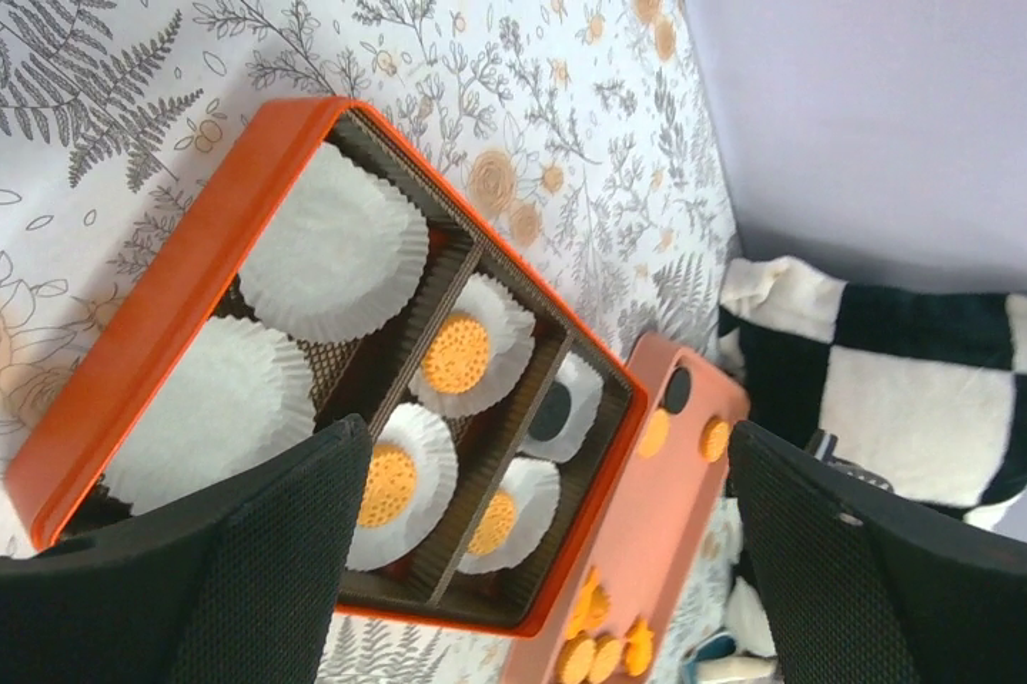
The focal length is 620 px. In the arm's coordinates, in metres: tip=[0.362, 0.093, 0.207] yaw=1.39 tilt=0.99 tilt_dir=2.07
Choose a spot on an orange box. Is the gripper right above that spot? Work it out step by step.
Orange box: pixel (184, 291)
Spot straight below the gripper: (218, 302)
Error right in the image ≈ -0.024 m
Error up in the image ≈ 0.015 m
Image right, in the arm's axes = (cos(yaw), sin(yaw)) = (cos(1.39), sin(1.39)) = (0.180, 0.984)
Image up, in the arm's axes = (-sin(yaw), cos(yaw)) = (-0.984, 0.180)
Move = error right × image right + error up × image up = -0.024 × (0.180, 0.984) + 0.015 × (-0.984, 0.180) = (-0.019, -0.021) m
Target = tip + move = (0.362, 0.093) + (-0.019, -0.021) = (0.343, 0.072) m
Length of the move = √((-0.019)² + (-0.021)²) = 0.028 m
Lined up (within 0.02 m)? 0.028 ≥ 0.02, so no
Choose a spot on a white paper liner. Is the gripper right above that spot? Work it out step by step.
White paper liner: pixel (335, 262)
Spot straight below the gripper: (218, 302)
Error right in the image ≈ 0.056 m
Error up in the image ≈ 0.009 m
Image right, in the arm's axes = (cos(yaw), sin(yaw)) = (cos(1.39), sin(1.39)) = (0.180, 0.984)
Image up, in the arm's axes = (-sin(yaw), cos(yaw)) = (-0.984, 0.180)
Move = error right × image right + error up × image up = 0.056 × (0.180, 0.984) + 0.009 × (-0.984, 0.180) = (0.001, 0.057) m
Target = tip + move = (0.362, 0.093) + (0.001, 0.057) = (0.363, 0.150) m
Length of the move = √(0.001² + 0.057²) = 0.057 m
Lined up (within 0.02 m)? 0.057 ≥ 0.02, so no
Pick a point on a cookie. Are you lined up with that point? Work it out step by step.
Cookie: pixel (457, 355)
Spot straight below the gripper: (218, 302)
Error right in the image ≈ 0.125 m
Error up in the image ≈ -0.055 m
Image right, in the arm's axes = (cos(yaw), sin(yaw)) = (cos(1.39), sin(1.39)) = (0.180, 0.984)
Image up, in the arm's axes = (-sin(yaw), cos(yaw)) = (-0.984, 0.180)
Move = error right × image right + error up × image up = 0.125 × (0.180, 0.984) + (-0.055) × (-0.984, 0.180) = (0.077, 0.113) m
Target = tip + move = (0.362, 0.093) + (0.077, 0.113) = (0.439, 0.206) m
Length of the move = √(0.077² + 0.113²) = 0.137 m
Lined up (within 0.02 m)? 0.137 ≥ 0.02, so no
